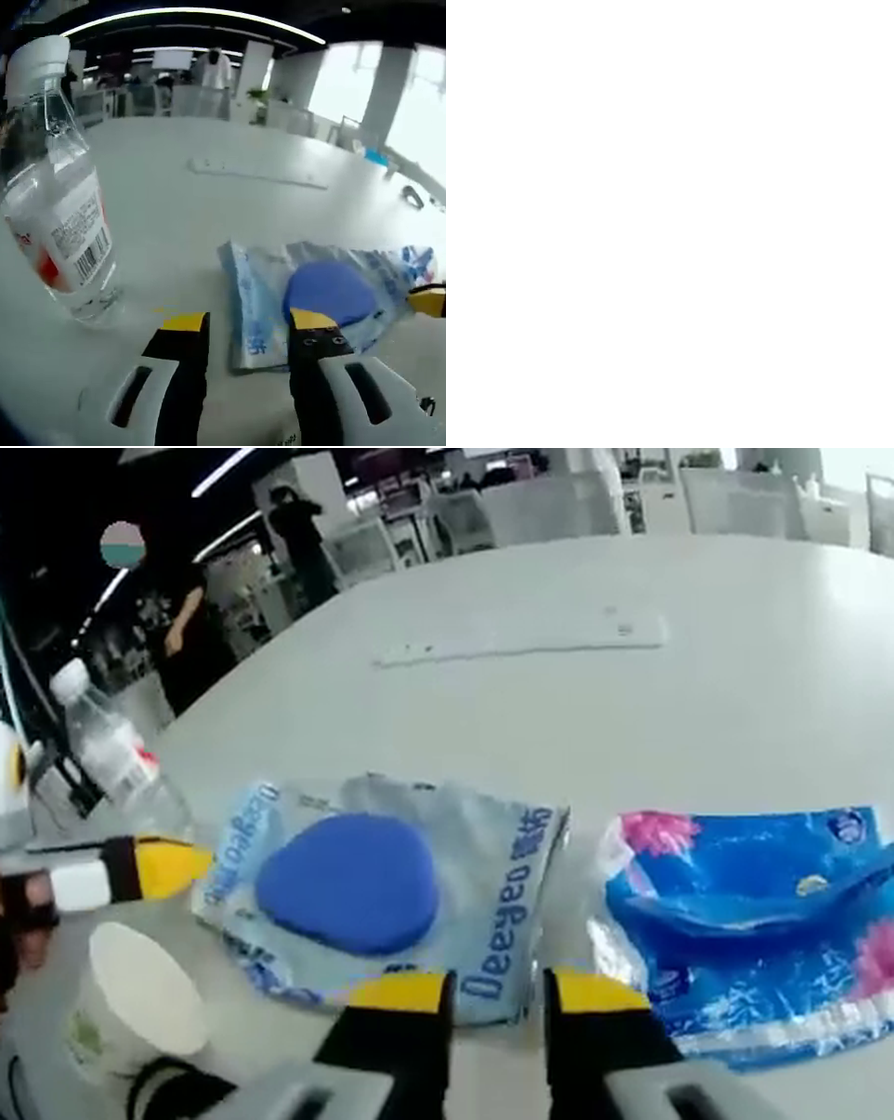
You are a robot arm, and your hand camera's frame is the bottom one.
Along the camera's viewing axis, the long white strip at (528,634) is 37.9 centimetres out.
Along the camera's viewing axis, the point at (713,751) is 19.5 centimetres out.
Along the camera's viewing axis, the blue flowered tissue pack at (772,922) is 9.8 centimetres out.
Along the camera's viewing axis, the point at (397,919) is 16.9 centimetres out.
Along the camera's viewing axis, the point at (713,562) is 45.5 centimetres out.
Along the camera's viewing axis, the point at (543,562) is 62.4 centimetres out.
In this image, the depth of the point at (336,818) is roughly 22.9 centimetres.
